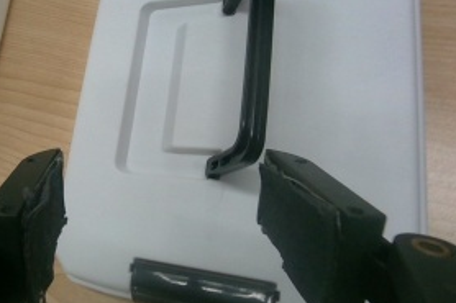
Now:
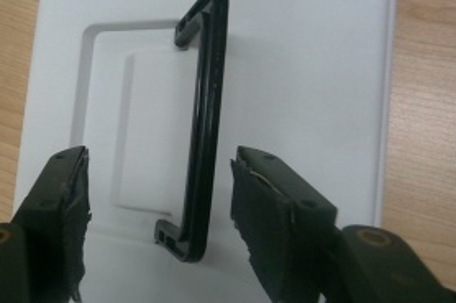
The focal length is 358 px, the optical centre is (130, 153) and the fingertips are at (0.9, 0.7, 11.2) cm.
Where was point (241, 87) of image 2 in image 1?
[287, 39]
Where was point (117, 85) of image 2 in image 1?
[169, 51]
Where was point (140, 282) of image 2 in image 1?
[190, 216]
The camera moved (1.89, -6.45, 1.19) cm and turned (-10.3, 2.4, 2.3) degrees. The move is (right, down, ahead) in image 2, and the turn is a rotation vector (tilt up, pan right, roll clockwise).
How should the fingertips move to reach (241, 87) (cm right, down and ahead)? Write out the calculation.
Same point in image 1: (287, 39)
Lens distortion: small
Corrected for the turn = (287, 39) rotated by (10.3, -2.4, -2.3) degrees = (275, -41)
Parallax in y = -41 − 87 = -128 px
Pixels from centre = -41 − 153 = -194 px
Depth = (focal length × move down − pixels from centre × move ahead) ÷ parallax = (358 × (-6.45) − (-194) × 1.19) ÷ (-128) = (-2309.1 − (-230.86)) ÷ (-128) = -2078.24 ÷ (-128) = 16.2 cm
Right of the camera = (x − centre x) × depth ÷ focal length = (241 − 130) × 16.2 ÷ 358 = 5.0 cm
Down from the camera = (y − centre y) × depth ÷ focal length = (87 − 153) × 16.2 ÷ 358 = -3.0 cm
From the fingertips = (right, down, depth) − fingertips = (5.0, -3.0, 16.2) − (0.9, 0.7, 11.2) = (4.1, -3.7, 5.0) cm
Between the fingers? no
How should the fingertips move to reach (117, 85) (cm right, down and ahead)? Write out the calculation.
Same point in image 1: (169, 51)
Lens distortion: small
Corrected for the turn = (169, 51) rotated by (10.3, -2.4, -2.3) degrees = (150, -24)
Parallax in y = -24 − 85 = -109 px
Pixels from centre = -24 − 153 = -177 px
Depth = (focal length × move down − pixels from centre × move ahead) ÷ parallax = (358 × (-6.45) − (-177) × 1.19) ÷ (-109) = (-2309.1 − (-210.63)) ÷ (-109) = -2098.47 ÷ (-109) = 19.3 cm
Right of the camera = (x − centre x) × depth ÷ focal length = (117 − 130) × 19.3 ÷ 358 = -0.7 cm
Down from the camera = (y − centre y) × depth ÷ focal length = (85 − 153) × 19.3 ÷ 358 = -3.7 cm
From the fingertips = (right, down, depth) − fingertips = (-0.7, -3.7, 19.3) − (0.9, 0.7, 11.2) = (-1.6, -4.4, 8.1) cm
Between the fingers? no
